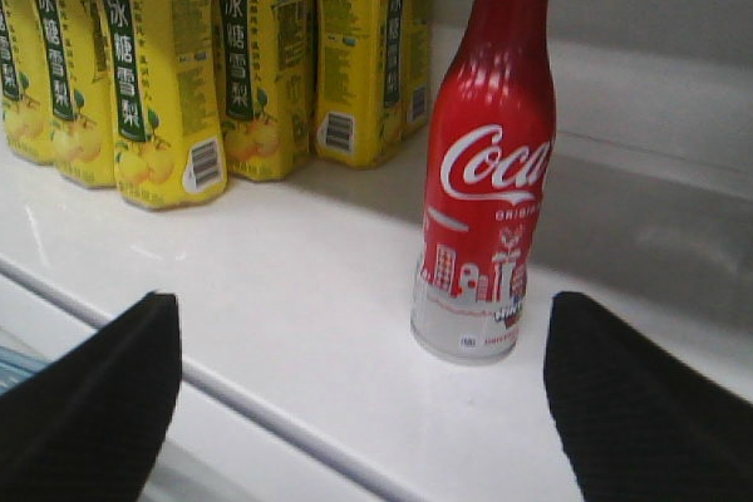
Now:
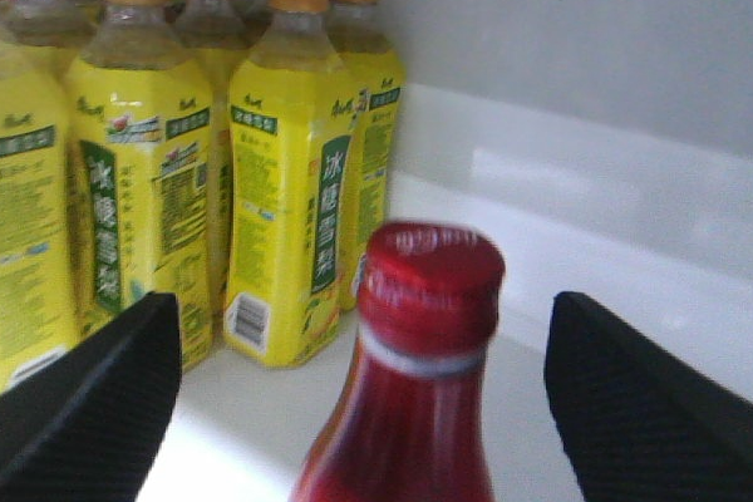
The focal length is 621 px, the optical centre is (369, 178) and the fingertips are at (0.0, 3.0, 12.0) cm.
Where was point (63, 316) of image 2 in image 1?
[215, 114]
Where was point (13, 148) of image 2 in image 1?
out of view
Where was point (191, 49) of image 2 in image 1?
out of view
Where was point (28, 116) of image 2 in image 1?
out of view
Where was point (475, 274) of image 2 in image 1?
out of view
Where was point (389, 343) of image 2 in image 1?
out of view
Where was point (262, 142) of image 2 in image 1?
out of view
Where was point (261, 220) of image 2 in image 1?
[344, 47]
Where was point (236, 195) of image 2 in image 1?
[322, 31]
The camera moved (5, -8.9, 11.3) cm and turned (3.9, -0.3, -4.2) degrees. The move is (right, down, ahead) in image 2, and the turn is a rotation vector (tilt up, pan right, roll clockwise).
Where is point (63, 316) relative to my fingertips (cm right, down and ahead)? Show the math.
Match in image 1: (215, 114)
Lens distortion: small
With the camera's turn undone = (215, 114) rotated by (-3.9, 0.3, 4.2) degrees = (223, 146)
Disparity in y = 146 − 316 = -170 px
Pixels from centre = 146 − 178 = -32 px
Depth = (focal length × move down − pixels from centre × move ahead) ÷ disparity = (621 × (-8.9) − (-32) × 11.3) ÷ (-170) = (-5526.9 − (-361.6)) ÷ (-170) = -5165.3 ÷ (-170) = 30.4 cm
Right of the camera = (x − centre x) × depth ÷ focal length = (63 − 369) × 30.4 ÷ 621 = -15.0 cm
Down from the camera = (y − centre y) × depth ÷ focal length = (316 − 178) × 30.4 ÷ 621 = 6.8 cm
Offset = (right, down, depth) − fingertips = (-15.0, 6.8, 30.4) − (0.0, 3.0, 12.0) = (-15.0, 3.8, 18.4) cm
Between the fingers? no
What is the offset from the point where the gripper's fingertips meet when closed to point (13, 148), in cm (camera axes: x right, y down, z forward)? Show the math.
Match in image 1: out of view, so can't triangulate
Depth ≈ 25.4 cm
Right of the camera ≈ -14.4 cm
Down from the camera ≈ -1.2 cm
Offset = (right, down, depth) − fingertips = (-14.4, -1.2, 25.4) − (0.0, 3.0, 12.0) = (-14.4, -4.2, 13.4) cm
Between the fingers? no
